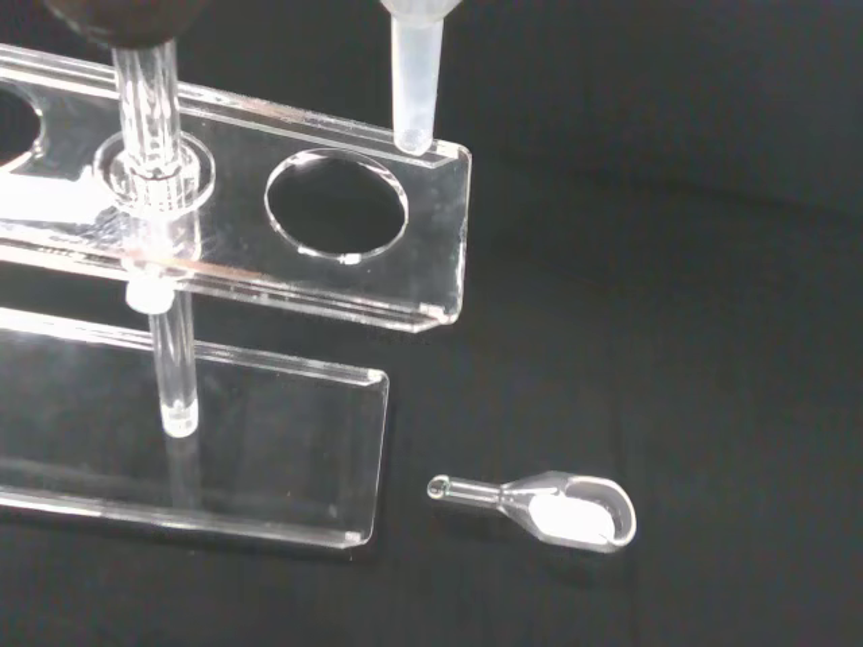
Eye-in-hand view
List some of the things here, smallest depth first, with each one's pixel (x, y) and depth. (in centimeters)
- clear glass tube: [147, 85], 23.2 cm
- clear acrylic rack: [283, 448], 41.5 cm
- glass weighing scoop: [558, 508], 42.0 cm

